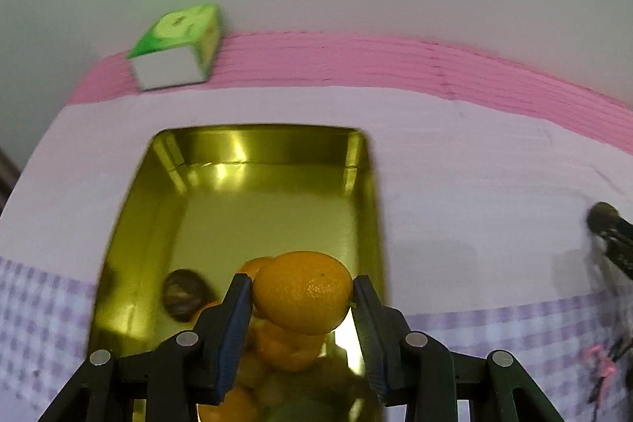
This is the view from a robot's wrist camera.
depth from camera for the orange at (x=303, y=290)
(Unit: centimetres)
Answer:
Roughly 9.7 centimetres.
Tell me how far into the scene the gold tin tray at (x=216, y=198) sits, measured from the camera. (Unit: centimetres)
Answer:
24.3 centimetres or so.
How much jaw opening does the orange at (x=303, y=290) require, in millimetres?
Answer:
Roughly 35 millimetres.
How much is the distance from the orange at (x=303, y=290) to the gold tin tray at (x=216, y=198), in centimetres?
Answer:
It's about 16.5 centimetres.
